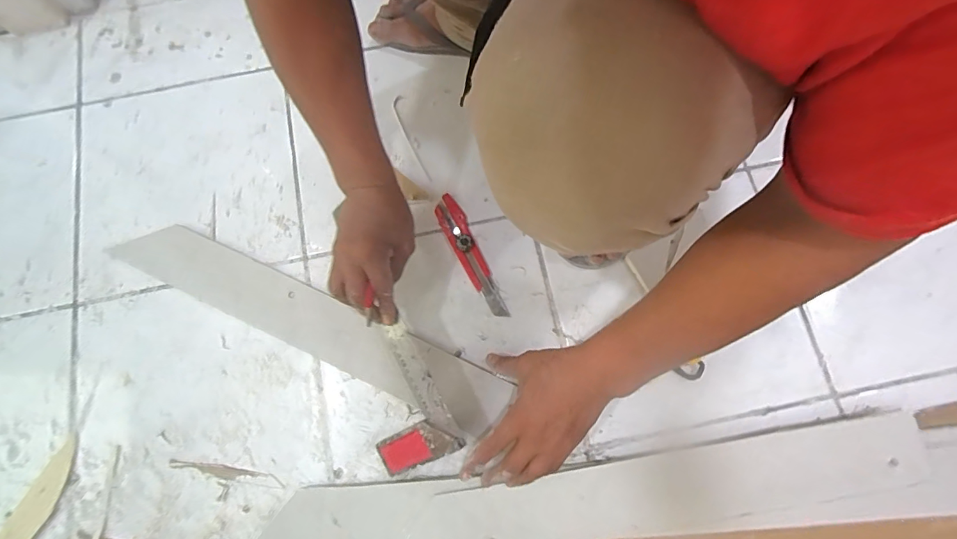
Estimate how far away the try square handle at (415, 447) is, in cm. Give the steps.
Opposite edges: (386, 470), (462, 438)
Actual size parallel to the image plane ~ 8.9 cm
Apparent size = sqrt((462 - 386)**2 + (470 - 438)**2) = 82 px
Focal length ~ 440 px
Distance = focal length * actual size / apparent size = 440 * 8.9 / 82 = 47.8 cm
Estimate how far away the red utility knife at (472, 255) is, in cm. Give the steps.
Opposite edges: (442, 195), (505, 317)
Actual size parallel to the image plane ~ 17.3 cm
Apparent size = sqrt((505 - 442)**2 + (317 - 195)**2) = 137 px
Distance = focal length * actual size / apparent size = 440 * 17.3 / 137 = 55.6 cm
